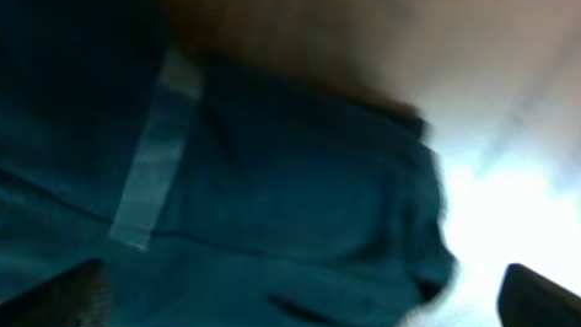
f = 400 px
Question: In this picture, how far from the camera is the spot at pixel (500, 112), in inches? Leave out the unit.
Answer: 5

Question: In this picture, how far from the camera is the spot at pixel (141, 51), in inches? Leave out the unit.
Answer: 5

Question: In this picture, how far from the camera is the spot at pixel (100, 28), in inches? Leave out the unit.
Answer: 5

